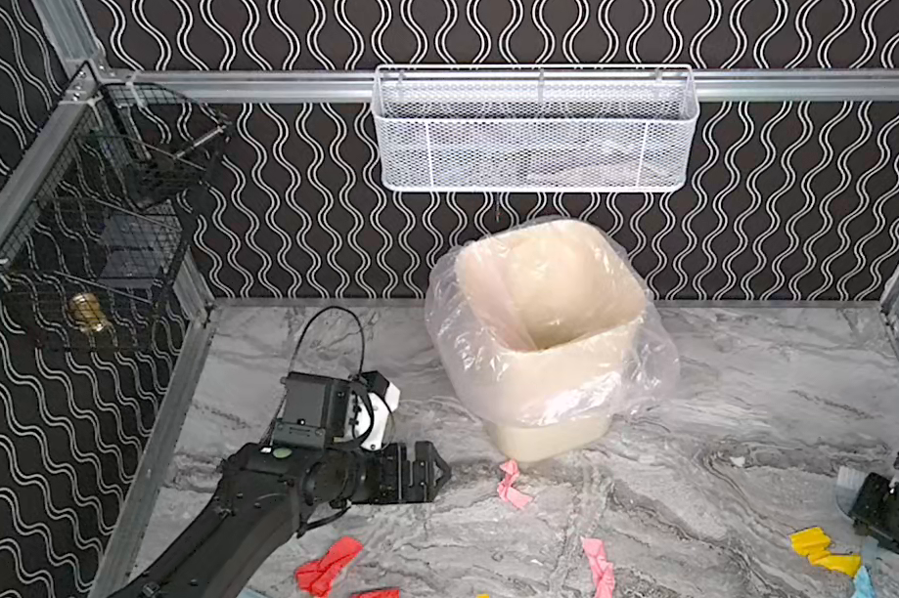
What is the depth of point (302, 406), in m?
0.692
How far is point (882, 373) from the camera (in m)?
1.141
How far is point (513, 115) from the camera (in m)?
0.605
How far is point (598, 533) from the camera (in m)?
0.970
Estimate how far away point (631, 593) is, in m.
0.915
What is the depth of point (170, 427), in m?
1.114
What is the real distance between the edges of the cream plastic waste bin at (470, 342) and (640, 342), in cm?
20.0
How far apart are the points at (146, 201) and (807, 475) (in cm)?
96.1
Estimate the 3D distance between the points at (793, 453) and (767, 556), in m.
0.176
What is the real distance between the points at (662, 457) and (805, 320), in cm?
38.6
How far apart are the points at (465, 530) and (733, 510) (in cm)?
36.3
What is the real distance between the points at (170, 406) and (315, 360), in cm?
24.4
